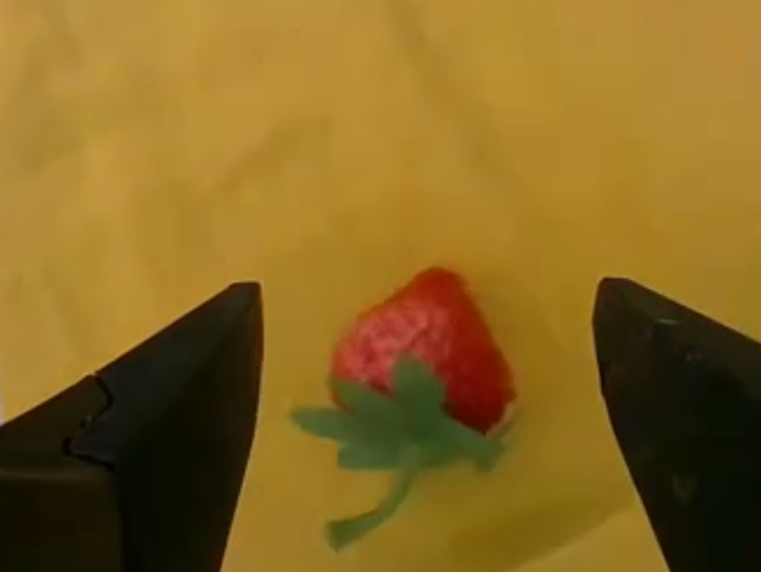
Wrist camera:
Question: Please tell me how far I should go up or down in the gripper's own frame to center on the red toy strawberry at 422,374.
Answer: down by 2.3 cm

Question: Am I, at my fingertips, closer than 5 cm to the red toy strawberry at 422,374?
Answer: yes

